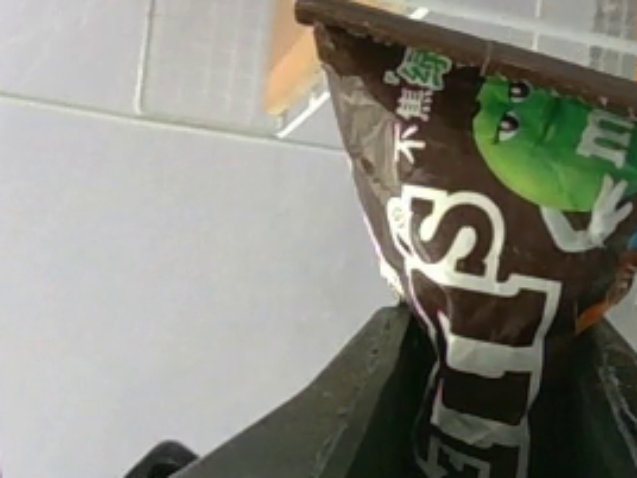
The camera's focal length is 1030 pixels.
Query: Range to the point at column 443, row 296? Reply in plain English.
Result: The point at column 443, row 296 sits about 11.8 cm away.
Query: Quick one: depth of the point at column 324, row 212? Reply in plain English.
Result: Roughly 79.6 cm from the viewpoint.
Query: What's the range from the camera to the point at column 362, row 419? Reply in plain English.
Result: I'd say 9.9 cm.
Query: How far does the point at column 262, row 160 lie from the point of view of this shot? Reply in plain English.
Result: It's 78.2 cm away.
Query: the depth at the point at column 371, row 474? Reply in plain English.
Result: Roughly 9.9 cm from the viewpoint.
Query: The point at column 481, row 179 — depth? Reply in plain English.
Result: Estimated at 11.4 cm.
